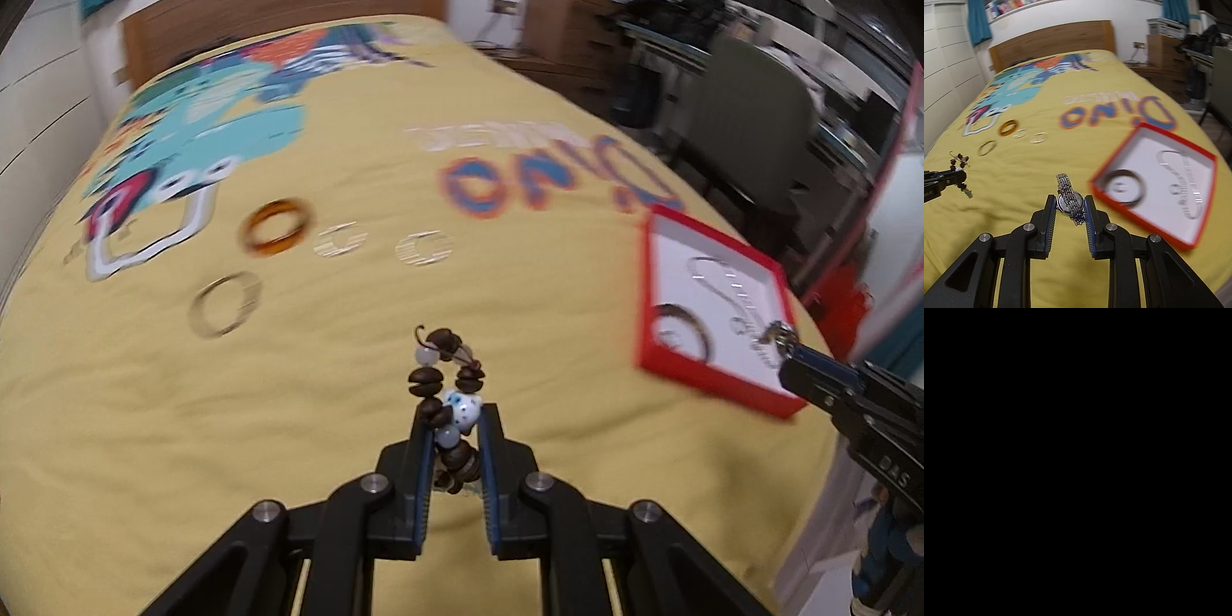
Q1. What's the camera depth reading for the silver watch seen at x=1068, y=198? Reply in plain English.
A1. That's 11.2 cm.

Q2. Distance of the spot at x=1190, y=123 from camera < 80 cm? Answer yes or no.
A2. yes

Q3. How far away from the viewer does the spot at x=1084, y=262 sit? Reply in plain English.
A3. Somewhere near 16.5 cm.

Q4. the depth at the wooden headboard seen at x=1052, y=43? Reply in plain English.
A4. I'd estimate 135.2 cm.

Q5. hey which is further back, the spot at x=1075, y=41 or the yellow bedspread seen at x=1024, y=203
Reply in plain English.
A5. That would be the spot at x=1075, y=41.

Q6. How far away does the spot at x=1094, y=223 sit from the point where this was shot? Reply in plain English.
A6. I'd say 7.9 cm.

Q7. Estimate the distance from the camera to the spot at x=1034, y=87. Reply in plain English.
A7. About 78.0 cm.

